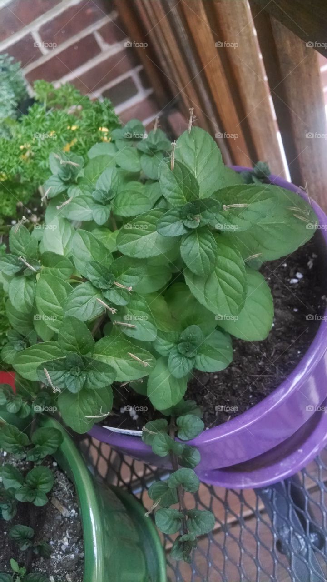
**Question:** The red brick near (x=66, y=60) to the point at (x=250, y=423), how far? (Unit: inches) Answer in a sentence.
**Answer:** The red brick near (x=66, y=60) and the point at (x=250, y=423) are 35in apart.

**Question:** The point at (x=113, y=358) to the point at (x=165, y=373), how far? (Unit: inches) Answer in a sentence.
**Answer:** The point at (x=113, y=358) and the point at (x=165, y=373) are 3in apart.

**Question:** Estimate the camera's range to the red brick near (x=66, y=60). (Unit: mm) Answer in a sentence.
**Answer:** The red brick near (x=66, y=60) sits 1353mm from the camera.

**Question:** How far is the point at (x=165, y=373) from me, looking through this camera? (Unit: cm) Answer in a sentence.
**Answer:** From the viewpoint of this photo, the point at (x=165, y=373) is 90cm away.

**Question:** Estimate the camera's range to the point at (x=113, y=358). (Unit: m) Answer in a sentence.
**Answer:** The camera sees the point at (x=113, y=358) at a depth of 0.88m.

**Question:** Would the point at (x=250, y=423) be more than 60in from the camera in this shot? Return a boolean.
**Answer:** False

